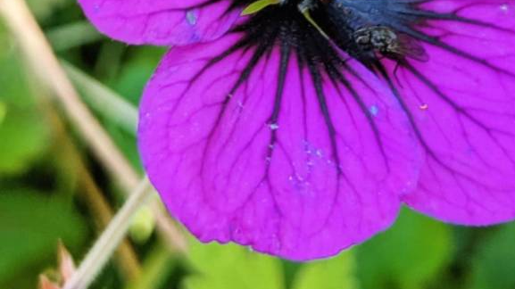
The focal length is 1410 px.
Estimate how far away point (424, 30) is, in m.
0.097
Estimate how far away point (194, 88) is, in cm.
8.7
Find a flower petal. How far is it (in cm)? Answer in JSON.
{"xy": [273, 146], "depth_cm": 8.8}
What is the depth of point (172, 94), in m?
0.086
